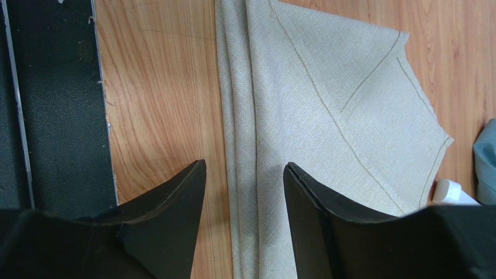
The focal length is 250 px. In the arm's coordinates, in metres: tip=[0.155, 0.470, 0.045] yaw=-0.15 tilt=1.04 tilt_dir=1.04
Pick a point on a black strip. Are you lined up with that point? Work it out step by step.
Black strip: pixel (52, 104)
Where the gripper would land if lowered vertically: (222, 165)
Gap right in the picture ≈ -0.096 m
Gap up in the picture ≈ 0.035 m
Picture right, in the arm's axes = (cos(yaw), sin(yaw)) = (cos(-0.15), sin(-0.15)) = (0.989, -0.149)
Picture up, in the arm's axes = (-sin(yaw), cos(yaw)) = (0.149, 0.989)
Move = gap right × picture right + gap up × picture up = -0.096 × (0.989, -0.149) + 0.035 × (0.149, 0.989) = (-0.090, 0.049) m
Target = tip + move = (0.155, 0.470) + (-0.090, 0.049) = (0.065, 0.519) m
Distance to move = √((-0.090)² + 0.049²) = 0.102 m
Lined up (within 0.02 m)? 0.102 ≥ 0.02, so no
